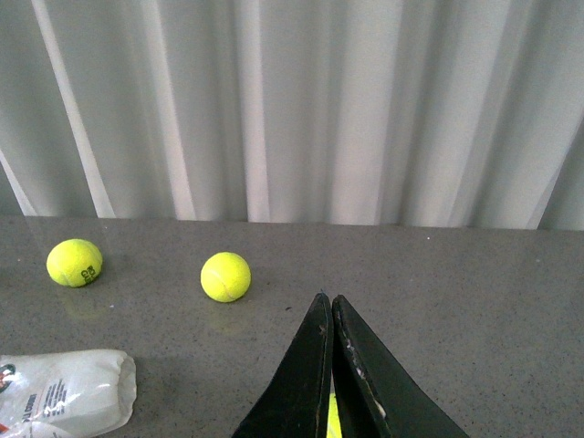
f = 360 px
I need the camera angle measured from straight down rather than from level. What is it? 61 degrees.
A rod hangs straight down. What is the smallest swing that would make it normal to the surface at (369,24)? 87 degrees.
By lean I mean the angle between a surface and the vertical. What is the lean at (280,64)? 3 degrees.
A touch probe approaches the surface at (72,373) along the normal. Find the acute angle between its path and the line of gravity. 3 degrees.
